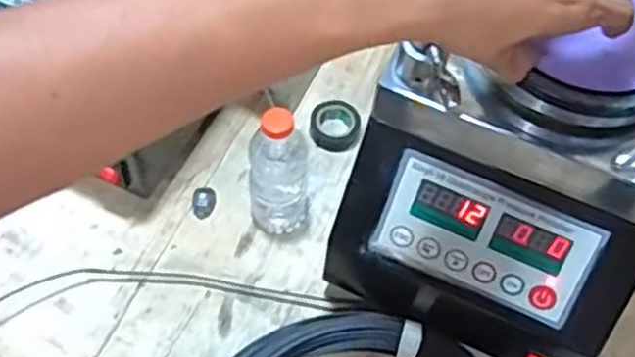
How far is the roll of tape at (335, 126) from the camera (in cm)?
75.5
